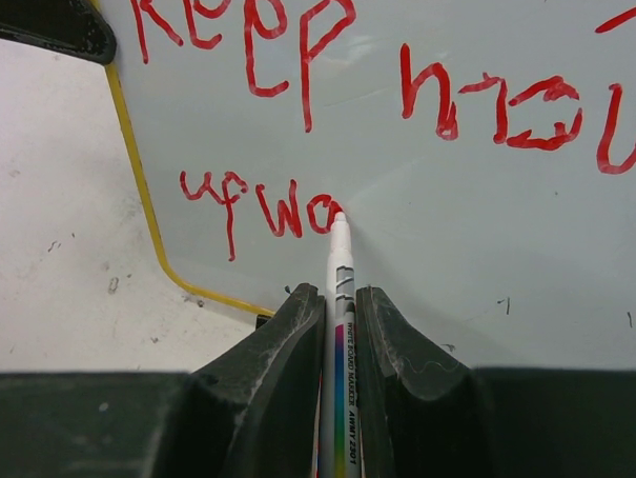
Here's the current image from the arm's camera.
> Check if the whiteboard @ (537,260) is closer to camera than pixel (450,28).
no
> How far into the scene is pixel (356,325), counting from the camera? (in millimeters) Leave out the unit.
130
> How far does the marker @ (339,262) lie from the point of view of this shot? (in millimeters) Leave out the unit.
160
